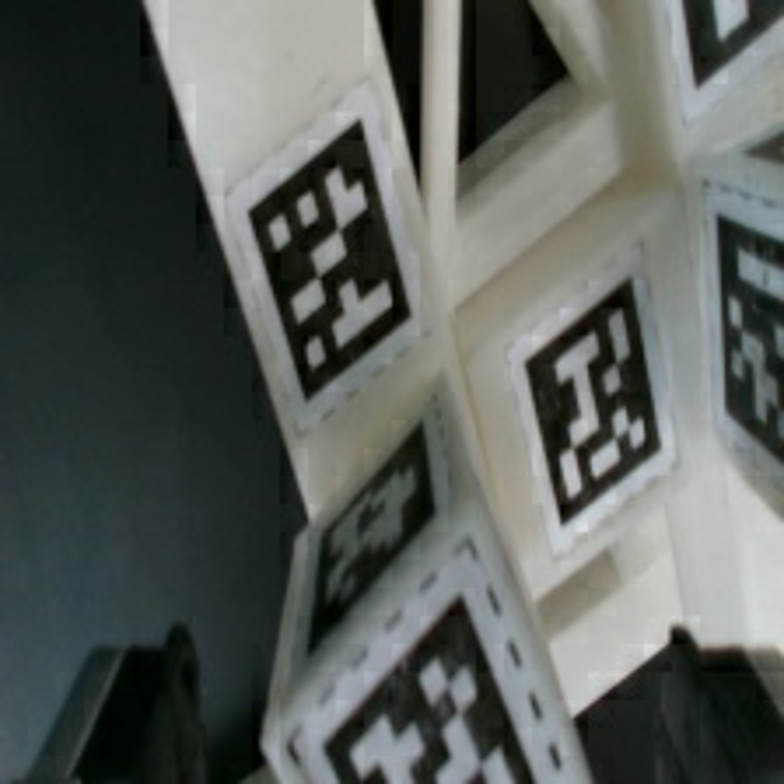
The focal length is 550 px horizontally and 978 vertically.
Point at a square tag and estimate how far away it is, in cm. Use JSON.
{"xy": [327, 250], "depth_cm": 9.1}
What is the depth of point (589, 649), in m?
0.195
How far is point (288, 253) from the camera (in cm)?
9.0
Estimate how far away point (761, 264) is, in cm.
8.2
